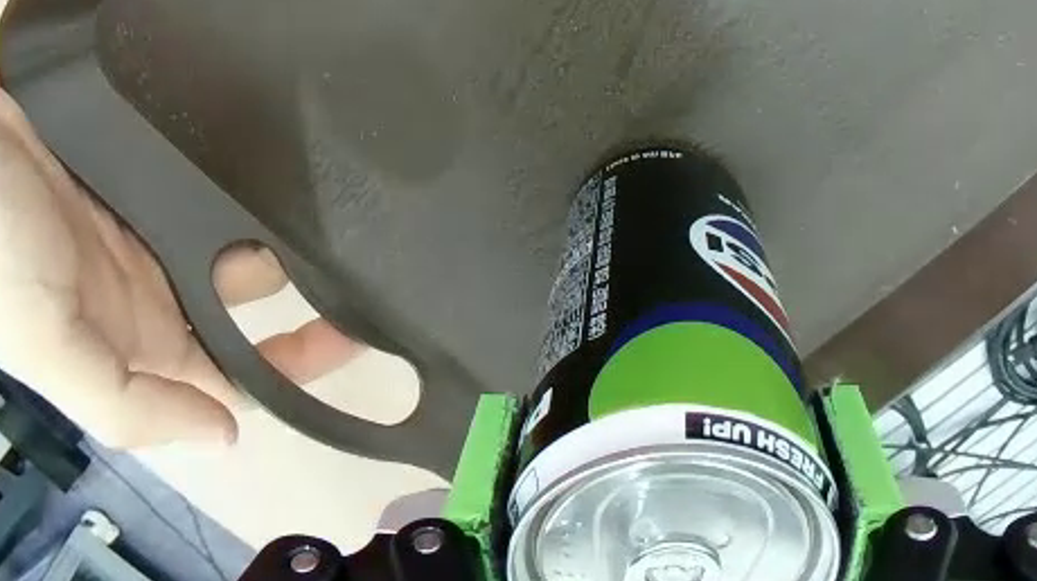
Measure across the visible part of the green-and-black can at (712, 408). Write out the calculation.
Physical size ≈ 4.6 cm
Edges: (529, 402), (811, 412)
Apparent size = √((811 − 529)² + (412 − 402)²) = 282 px
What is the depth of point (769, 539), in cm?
10.5
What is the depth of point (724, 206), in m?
0.184
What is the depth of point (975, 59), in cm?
21.9
